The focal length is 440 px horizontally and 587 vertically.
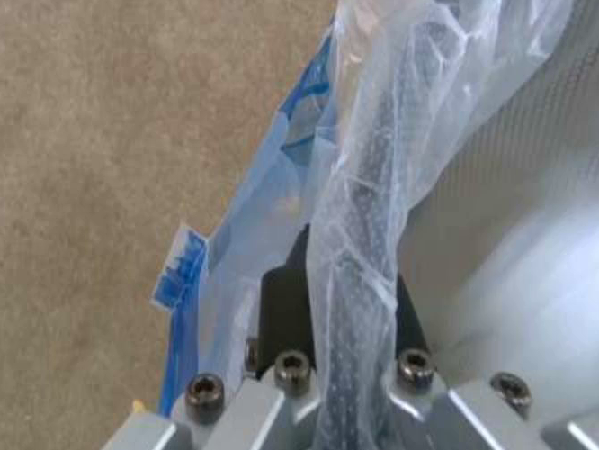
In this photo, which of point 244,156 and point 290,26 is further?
point 290,26

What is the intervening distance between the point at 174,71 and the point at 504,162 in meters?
0.44

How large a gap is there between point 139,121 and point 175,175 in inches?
2.57

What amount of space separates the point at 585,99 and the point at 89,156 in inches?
18.08

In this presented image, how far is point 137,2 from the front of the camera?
1.861ft

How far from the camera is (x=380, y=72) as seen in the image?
4.73 inches

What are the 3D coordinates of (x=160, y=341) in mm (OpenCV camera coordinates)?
(-143, 90, 444)

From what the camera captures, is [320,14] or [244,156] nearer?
[244,156]

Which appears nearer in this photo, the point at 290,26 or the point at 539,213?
the point at 539,213

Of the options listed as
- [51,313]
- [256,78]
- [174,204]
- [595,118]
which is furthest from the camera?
[256,78]

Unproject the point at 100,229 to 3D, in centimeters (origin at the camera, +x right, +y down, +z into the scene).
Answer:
(-21.2, 0.4, 46.2)

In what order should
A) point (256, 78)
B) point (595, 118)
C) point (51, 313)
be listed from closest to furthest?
point (595, 118) < point (51, 313) < point (256, 78)

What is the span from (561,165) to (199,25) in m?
0.49

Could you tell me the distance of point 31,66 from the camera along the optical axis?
0.50 meters

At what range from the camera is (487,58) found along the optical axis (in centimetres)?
13.1

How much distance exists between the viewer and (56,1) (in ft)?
1.75

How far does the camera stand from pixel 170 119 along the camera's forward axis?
20.82 inches

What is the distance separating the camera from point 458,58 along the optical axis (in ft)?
0.41

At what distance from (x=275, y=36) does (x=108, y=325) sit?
36.5cm

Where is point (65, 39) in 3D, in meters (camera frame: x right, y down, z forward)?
(-0.277, -0.165, 0.520)

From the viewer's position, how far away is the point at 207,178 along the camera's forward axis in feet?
1.70

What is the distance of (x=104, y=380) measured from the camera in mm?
416

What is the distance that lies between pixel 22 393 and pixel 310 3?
1.724 feet
